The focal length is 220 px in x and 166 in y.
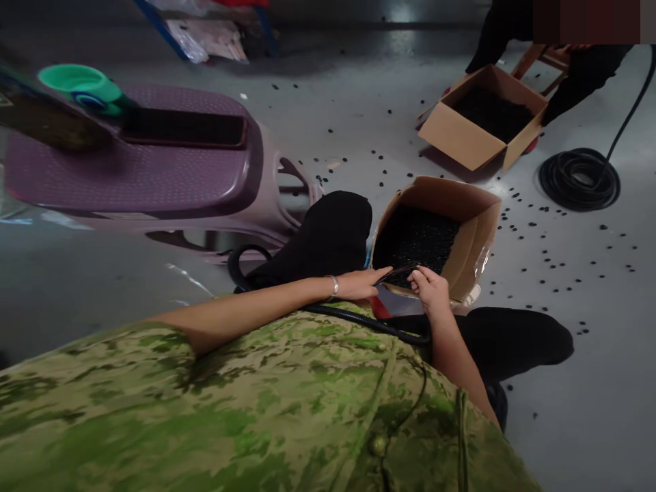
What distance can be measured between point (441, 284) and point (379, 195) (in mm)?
636

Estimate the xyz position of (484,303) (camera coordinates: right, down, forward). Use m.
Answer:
(0.614, 0.314, 0.732)

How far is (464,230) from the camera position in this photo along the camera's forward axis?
0.681m

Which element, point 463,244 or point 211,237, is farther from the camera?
point 211,237

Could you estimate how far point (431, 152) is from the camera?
89.4cm

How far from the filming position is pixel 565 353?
0.282 meters

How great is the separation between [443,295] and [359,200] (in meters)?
0.322

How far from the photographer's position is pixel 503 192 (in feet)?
2.731

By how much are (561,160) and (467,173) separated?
487 millimetres

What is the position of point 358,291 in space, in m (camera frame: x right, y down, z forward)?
(0.049, 0.097, 0.354)

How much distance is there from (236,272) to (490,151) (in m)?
0.958

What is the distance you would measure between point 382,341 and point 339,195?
0.385 meters

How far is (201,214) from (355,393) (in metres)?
0.438

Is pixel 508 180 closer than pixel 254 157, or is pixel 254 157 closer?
pixel 254 157

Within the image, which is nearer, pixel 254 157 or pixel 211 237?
pixel 254 157

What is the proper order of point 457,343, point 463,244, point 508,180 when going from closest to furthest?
point 457,343 < point 463,244 < point 508,180

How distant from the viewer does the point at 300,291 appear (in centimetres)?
33.7

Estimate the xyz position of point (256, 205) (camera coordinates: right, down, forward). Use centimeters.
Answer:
(-12.1, -9.9, 47.7)

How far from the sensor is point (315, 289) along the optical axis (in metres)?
0.342

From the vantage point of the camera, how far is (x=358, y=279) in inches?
14.51

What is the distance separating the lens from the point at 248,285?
0.422 m

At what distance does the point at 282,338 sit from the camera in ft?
0.978

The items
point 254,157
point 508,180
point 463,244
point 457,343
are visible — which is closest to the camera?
point 457,343
